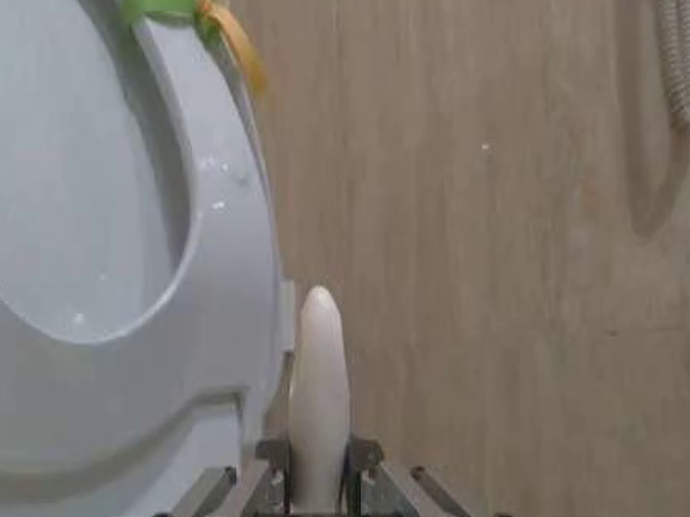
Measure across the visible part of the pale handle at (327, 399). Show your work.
Actual span ≈ 2.4 cm
Opposite edges: (289, 399), (350, 399)
Span in the image = 350 − 289 = 61 px
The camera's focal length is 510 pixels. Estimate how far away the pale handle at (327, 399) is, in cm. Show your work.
Distance from the camera = focal length × actual span / span in the image = 510 × 2.4 / 61 = 20.1 cm
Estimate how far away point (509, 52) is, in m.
0.65
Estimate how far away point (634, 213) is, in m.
0.55
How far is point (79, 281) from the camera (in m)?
0.40
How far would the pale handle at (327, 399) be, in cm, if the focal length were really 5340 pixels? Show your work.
Distance from the camera = focal length × actual span / span in the image = 5340 × 2.4 / 61 = 210.1 cm
